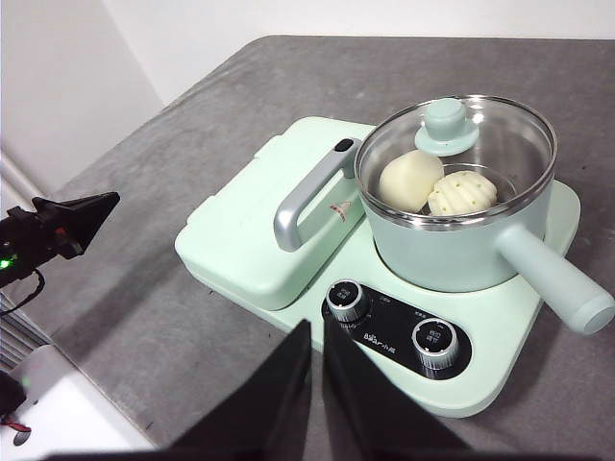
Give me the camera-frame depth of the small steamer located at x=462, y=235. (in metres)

0.313 m

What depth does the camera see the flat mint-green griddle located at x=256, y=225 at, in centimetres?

45.0 cm

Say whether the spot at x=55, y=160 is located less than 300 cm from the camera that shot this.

Yep

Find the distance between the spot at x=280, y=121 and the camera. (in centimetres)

76.4 cm

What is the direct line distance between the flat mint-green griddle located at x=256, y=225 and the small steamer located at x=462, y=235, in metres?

0.217 m

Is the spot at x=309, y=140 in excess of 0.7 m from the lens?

Nope

